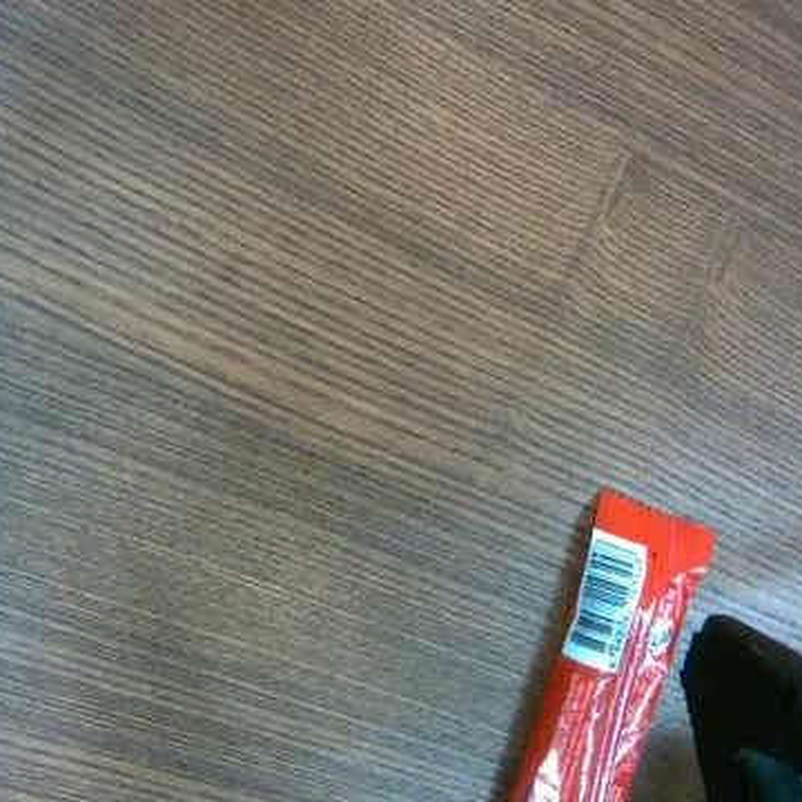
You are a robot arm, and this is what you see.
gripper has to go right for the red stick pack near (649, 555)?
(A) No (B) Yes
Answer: B
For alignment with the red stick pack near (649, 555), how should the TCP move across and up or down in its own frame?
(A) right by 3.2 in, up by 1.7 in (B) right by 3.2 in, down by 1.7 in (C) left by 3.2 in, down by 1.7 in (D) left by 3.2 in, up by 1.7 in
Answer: B
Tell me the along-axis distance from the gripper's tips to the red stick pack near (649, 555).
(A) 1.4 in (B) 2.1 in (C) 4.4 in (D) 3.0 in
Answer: D
